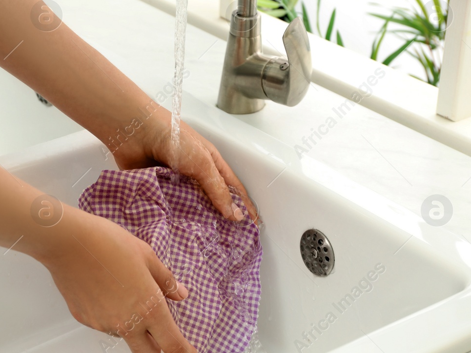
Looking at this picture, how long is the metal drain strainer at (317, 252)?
approx. 0.047 m

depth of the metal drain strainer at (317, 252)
approx. 1.120 m

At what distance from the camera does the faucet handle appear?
approx. 1.169 m

